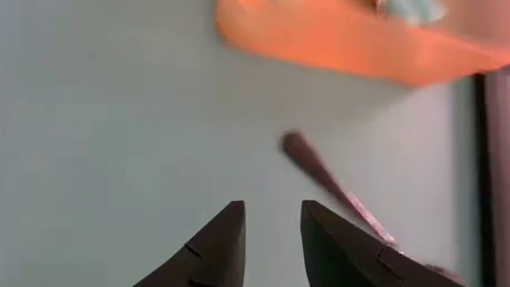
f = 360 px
How far forward is the dark thin handle @ <338, 197>, measured from the fingertips along where the gripper points? Give it in mm. A rough figure will do. Reply in plain English. Answer: Still 111 millimeters.
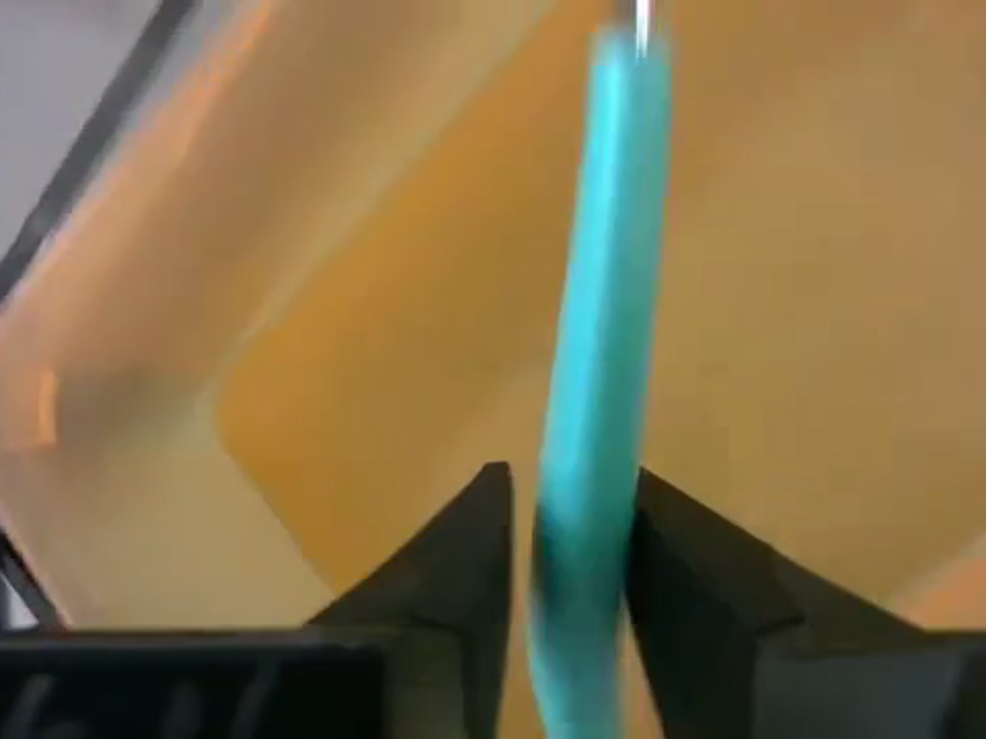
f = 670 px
How far forward is the orange tray @ <869, 308>, measured from the fingertips along where the gripper points? Give it in mm. A rough figure will do. Reply in plain English. Answer: Still 48 millimeters.
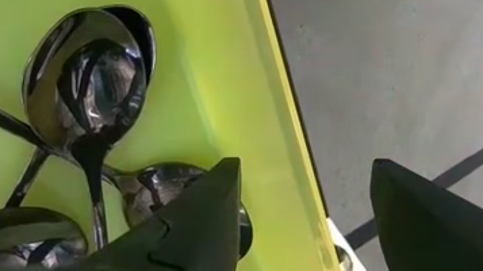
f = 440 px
How far forward is the yellow tray @ <253, 56>, measured from the fingertips along where the gripper points? Give it in mm. A rough figure will do. Reply in plain English. Answer: Still 35 millimeters.
